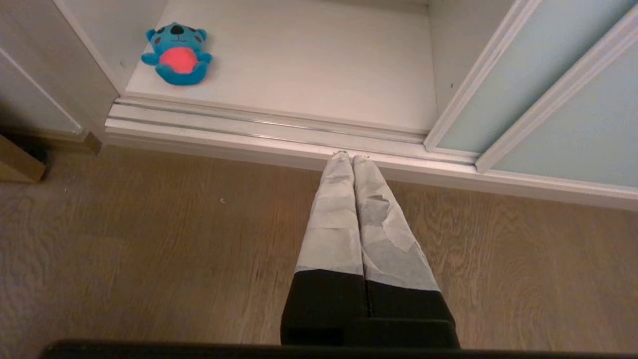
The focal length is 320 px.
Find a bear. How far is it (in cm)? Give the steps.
Position in the image: (180, 60)
Opposite edges: (152, 47), (210, 62)
Span in the image = sqrt((210 - 152)^2 + (62 - 47)^2) = 60 px
True span ≈ 12.6 cm
Distance from the camera = focal length * true span / span in the image = 320 * 12.6 / 60 = 67.2 cm
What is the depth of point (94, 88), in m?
0.661
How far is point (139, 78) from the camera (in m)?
0.751
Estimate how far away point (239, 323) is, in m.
0.619
